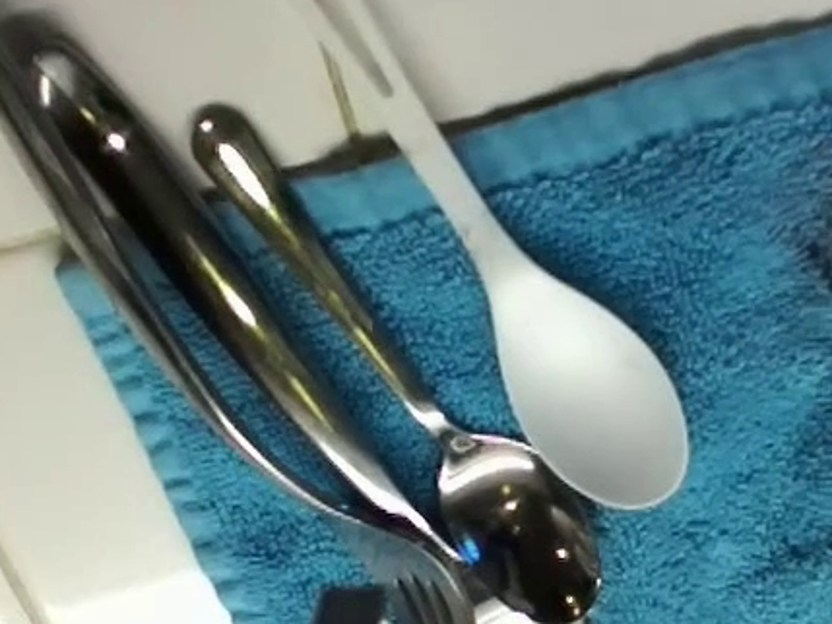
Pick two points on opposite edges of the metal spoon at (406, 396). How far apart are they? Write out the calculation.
Real span ≈ 13.3 cm
Opposite edges: (192, 151), (590, 607)
Span in pixels = √((590 − 192)² + (607 − 151)²) = 605 px
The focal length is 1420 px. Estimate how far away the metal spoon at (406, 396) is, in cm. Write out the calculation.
Distance from the camera = focal length × real span ÷ span in pixels = 1420 × 13.3 ÷ 605 = 31.2 cm
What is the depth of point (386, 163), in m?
0.282
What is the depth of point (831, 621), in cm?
33.9
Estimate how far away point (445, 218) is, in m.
0.286
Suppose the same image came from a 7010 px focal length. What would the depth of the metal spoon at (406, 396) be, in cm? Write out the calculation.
Distance from the camera = focal length × real span ÷ span in pixels = 7010 × 13.3 ÷ 605 = 154.1 cm
